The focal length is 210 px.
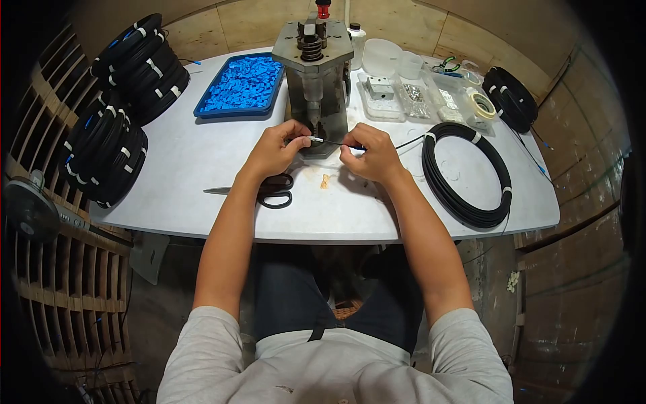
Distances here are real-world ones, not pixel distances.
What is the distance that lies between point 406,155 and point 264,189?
331 millimetres

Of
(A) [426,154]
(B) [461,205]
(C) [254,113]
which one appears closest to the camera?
(B) [461,205]

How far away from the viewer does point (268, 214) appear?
0.391 meters

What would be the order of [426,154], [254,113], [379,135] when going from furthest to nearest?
1. [254,113]
2. [426,154]
3. [379,135]

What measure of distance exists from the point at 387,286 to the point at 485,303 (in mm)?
1051

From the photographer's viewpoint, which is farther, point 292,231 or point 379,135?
point 292,231

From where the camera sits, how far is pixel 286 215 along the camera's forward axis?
392 mm

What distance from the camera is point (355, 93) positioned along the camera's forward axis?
53.0 centimetres

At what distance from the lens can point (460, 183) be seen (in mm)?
422

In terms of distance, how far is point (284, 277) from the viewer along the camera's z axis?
456 mm

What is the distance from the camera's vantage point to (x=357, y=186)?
42.0 centimetres

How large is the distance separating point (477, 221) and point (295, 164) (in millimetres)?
432

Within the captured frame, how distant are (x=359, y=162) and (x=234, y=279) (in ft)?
0.958

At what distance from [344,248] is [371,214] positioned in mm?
741

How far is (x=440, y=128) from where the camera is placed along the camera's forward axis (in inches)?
17.72

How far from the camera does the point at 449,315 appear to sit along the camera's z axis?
0.795 feet

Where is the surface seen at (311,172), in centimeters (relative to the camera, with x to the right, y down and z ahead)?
(-2.0, -6.5, 43.0)

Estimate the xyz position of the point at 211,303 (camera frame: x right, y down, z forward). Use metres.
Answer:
(-0.180, 0.164, 0.277)

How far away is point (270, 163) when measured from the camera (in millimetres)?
344

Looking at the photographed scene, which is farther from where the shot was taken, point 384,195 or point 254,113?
point 254,113

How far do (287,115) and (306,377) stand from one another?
53.4 centimetres

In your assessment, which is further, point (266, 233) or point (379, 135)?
point (266, 233)

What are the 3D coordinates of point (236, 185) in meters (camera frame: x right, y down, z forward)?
(-0.147, -0.032, 0.337)
